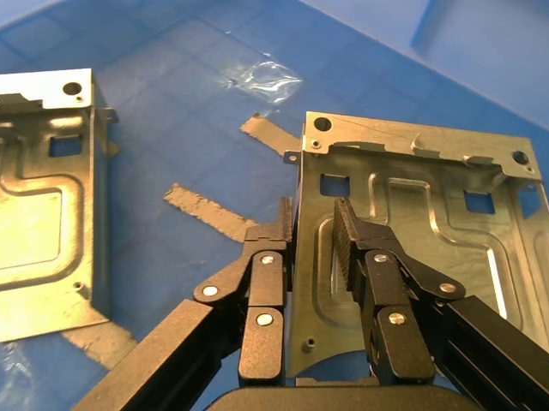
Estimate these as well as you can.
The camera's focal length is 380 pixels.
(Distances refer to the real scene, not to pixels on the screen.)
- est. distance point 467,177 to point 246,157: 13.4 cm.
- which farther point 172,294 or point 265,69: Point 265,69.
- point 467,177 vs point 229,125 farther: Point 229,125.
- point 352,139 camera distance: 18.4 cm.
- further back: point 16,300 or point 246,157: Point 246,157.
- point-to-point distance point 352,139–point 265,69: 14.0 cm.
